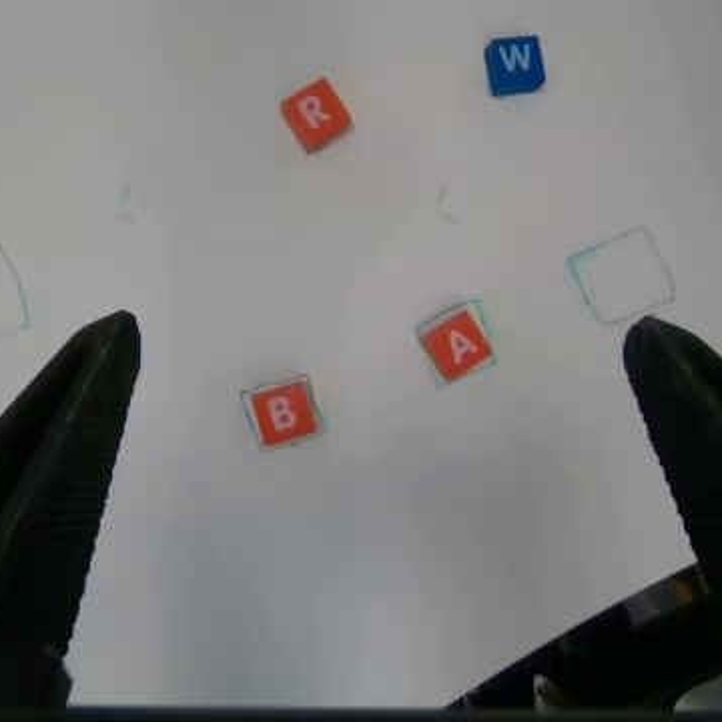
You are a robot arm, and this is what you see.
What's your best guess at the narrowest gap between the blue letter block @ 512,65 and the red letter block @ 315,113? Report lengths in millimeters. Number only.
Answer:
91
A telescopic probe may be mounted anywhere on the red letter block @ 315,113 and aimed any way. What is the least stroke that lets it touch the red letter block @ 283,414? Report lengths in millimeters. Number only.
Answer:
128
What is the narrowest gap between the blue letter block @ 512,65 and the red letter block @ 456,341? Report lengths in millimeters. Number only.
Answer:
127
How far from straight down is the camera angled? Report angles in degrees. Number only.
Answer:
11
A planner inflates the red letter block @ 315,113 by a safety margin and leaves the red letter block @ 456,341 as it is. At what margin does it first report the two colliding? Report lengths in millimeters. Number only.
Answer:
117
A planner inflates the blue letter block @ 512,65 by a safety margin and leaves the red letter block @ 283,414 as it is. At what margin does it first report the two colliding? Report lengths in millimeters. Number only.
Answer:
206
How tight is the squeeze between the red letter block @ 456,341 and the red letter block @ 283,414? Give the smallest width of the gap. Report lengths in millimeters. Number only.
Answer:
69
